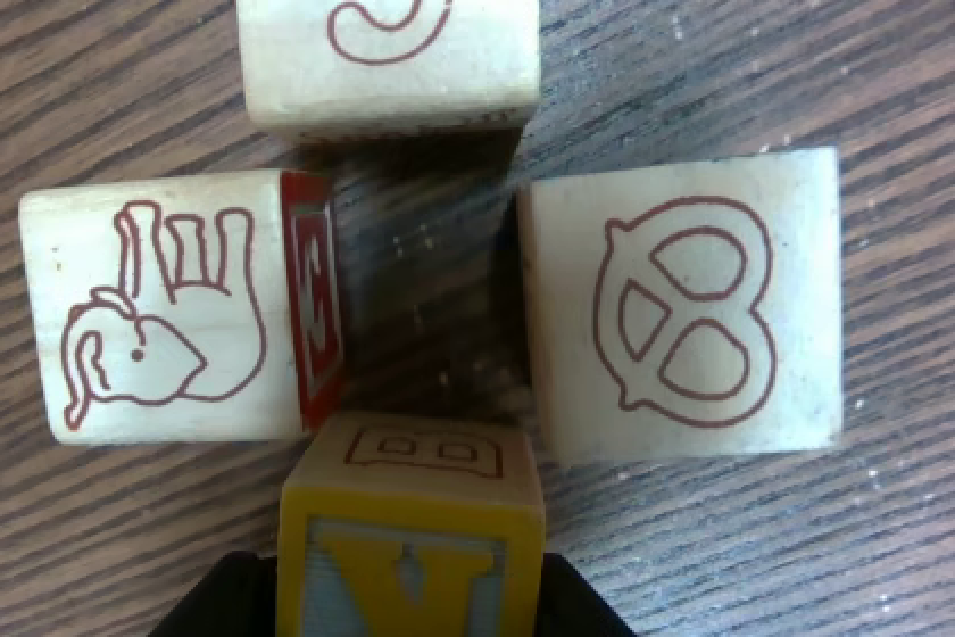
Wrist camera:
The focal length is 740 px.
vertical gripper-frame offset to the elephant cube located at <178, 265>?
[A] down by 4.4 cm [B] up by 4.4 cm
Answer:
[B] up by 4.4 cm
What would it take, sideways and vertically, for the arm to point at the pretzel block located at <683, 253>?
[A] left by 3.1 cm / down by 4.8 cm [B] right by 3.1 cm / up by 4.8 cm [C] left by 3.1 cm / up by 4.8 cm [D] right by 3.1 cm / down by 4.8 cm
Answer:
[B] right by 3.1 cm / up by 4.8 cm
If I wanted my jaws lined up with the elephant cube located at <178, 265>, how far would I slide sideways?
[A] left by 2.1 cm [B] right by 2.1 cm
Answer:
[A] left by 2.1 cm
